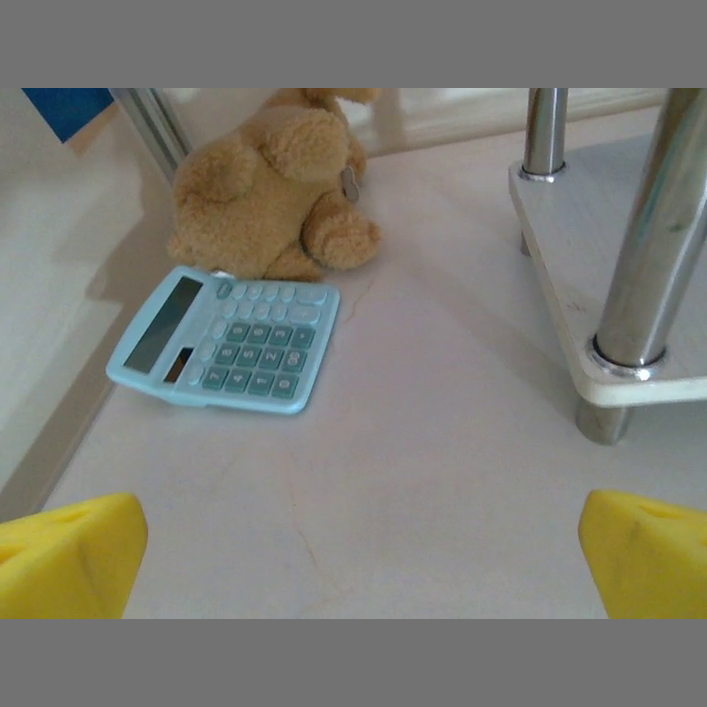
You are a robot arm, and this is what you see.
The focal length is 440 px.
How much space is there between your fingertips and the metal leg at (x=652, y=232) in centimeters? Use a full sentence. The distance separating the metal leg at (x=652, y=232) from the fingertips is 12.4 centimeters.
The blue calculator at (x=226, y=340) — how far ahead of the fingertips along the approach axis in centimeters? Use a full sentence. Moving straight along its axis, the tool tip reaches the level of the blue calculator at (x=226, y=340) after 22.4 centimeters.
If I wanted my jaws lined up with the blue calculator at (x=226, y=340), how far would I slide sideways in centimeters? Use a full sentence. The arm's lateral step to align the jaws with the blue calculator at (x=226, y=340) is 9.7 centimeters to the left.
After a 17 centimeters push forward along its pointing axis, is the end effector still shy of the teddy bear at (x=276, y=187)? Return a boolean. True
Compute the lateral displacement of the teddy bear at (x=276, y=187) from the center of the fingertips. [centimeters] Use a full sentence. The arm's lateral step to align the jaws with the teddy bear at (x=276, y=187) is 6.2 centimeters to the left.
